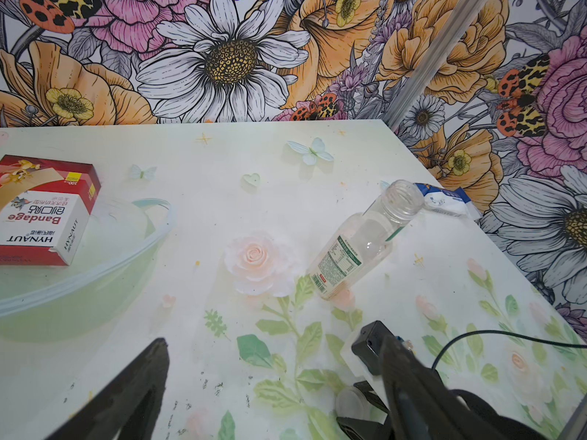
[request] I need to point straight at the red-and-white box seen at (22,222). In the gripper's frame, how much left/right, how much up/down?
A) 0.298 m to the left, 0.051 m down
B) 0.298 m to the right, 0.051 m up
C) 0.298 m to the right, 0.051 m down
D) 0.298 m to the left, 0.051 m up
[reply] A
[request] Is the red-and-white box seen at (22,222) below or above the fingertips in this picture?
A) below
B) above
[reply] B
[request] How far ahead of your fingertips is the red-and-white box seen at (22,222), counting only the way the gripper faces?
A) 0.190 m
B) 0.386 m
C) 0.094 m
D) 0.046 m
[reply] A
